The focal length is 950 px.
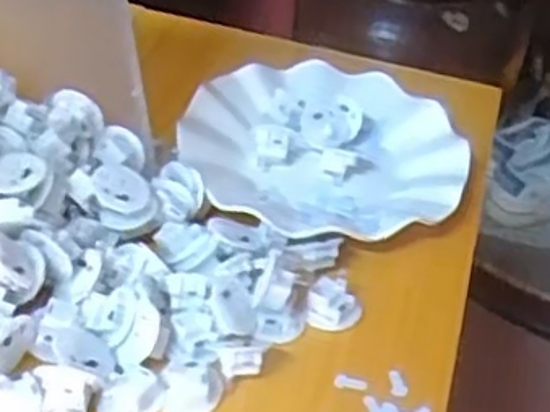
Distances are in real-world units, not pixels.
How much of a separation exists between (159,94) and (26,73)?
0.18m

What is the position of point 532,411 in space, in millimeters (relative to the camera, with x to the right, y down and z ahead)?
(312, 247, 1149)

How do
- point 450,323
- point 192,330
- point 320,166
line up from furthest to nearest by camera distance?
point 320,166
point 450,323
point 192,330

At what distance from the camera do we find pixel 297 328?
50.4cm

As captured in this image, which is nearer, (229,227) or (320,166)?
(229,227)

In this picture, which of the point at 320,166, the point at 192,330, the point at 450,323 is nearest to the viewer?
the point at 192,330

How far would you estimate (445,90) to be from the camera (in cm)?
70.1

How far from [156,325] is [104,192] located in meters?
0.09

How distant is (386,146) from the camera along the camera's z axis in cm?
64.5

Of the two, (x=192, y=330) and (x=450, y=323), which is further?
(x=450, y=323)

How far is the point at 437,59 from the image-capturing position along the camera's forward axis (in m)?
1.32

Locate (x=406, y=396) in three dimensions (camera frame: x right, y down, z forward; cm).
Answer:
(6.7, 9.6, 48.6)

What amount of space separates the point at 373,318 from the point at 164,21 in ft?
1.10

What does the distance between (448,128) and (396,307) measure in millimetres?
156

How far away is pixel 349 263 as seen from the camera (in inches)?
21.97

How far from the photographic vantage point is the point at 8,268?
0.47 meters

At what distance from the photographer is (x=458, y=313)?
55.0 centimetres

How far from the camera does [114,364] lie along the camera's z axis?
1.576 ft

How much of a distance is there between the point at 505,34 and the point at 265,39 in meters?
0.70

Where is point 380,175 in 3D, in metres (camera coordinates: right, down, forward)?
(0.069, -0.020, 0.619)

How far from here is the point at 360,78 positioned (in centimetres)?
67.7

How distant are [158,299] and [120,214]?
5.6 centimetres

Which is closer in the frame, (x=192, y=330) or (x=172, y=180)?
(x=192, y=330)
